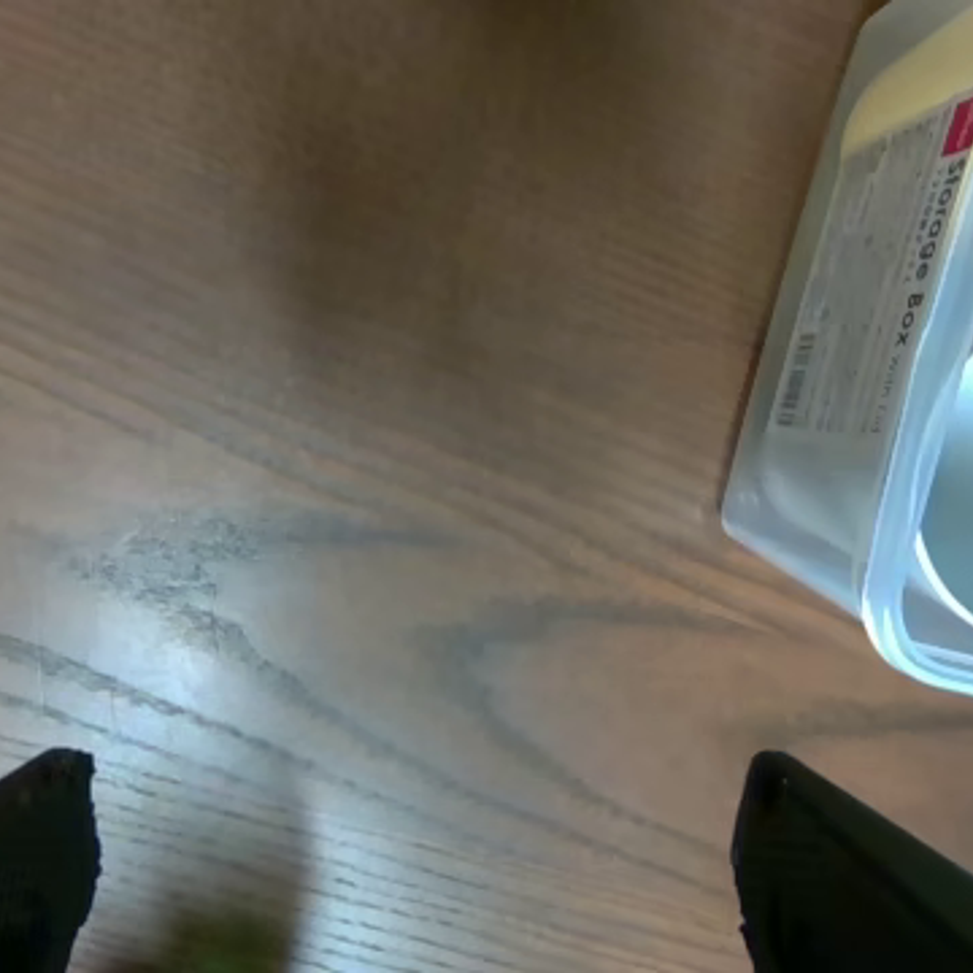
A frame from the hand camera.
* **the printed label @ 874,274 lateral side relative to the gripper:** Right.
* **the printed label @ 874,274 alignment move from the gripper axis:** 4.4 inches to the right, then 1.1 inches up.
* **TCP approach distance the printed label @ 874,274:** 5.3 inches.
